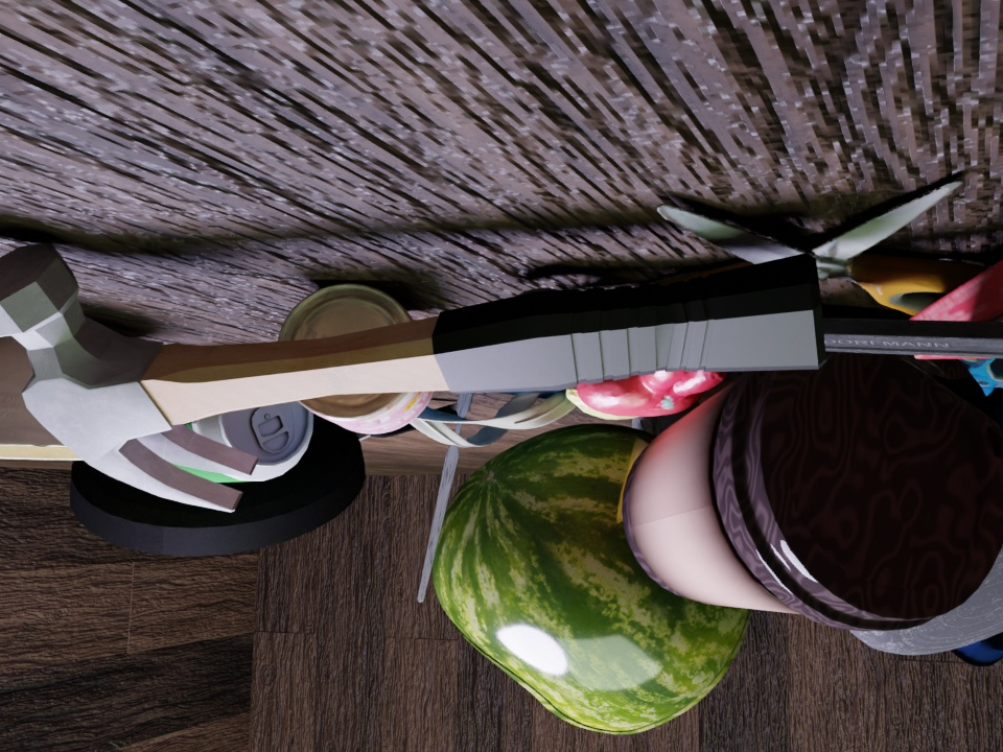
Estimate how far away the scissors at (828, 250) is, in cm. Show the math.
Edges: (657, 213), (964, 182)
True span across the view ≈ 13.6 cm
Span in pixels = √((964 - 657)² + (213 - 182)²) = 309 px
Focal length ≈ 960 px
Depth = focal length × true span / span in pixels = 960 × 13.6 / 309 = 42.3 cm
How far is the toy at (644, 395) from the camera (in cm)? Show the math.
Edges: (567, 396), (723, 378)
True span across the view ≈ 10.6 cm
Span in pixels = √((723 - 567)² + (396 - 378)²) = 157 px
Depth = focal length × true span / span in pixels = 960 × 10.6 / 157 = 64.8 cm
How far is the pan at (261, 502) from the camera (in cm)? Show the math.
Edges: (73, 515), (365, 459)
True span across the view ≈ 26.1 cm
Span in pixels = √((365 - 73)² + (515 - 459)²) = 297 px
Depth = focal length × true span / span in pixels = 960 × 26.1 / 297 = 84.4 cm
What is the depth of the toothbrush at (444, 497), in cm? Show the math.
Edges: (465, 393), (422, 602)
True span across the view ≈ 16.7 cm
Span in pixels = √((465 - 422)² + (602 - 393)²) = 213 px
Depth = focal length × true span / span in pixels = 960 × 16.7 / 213 = 75.3 cm
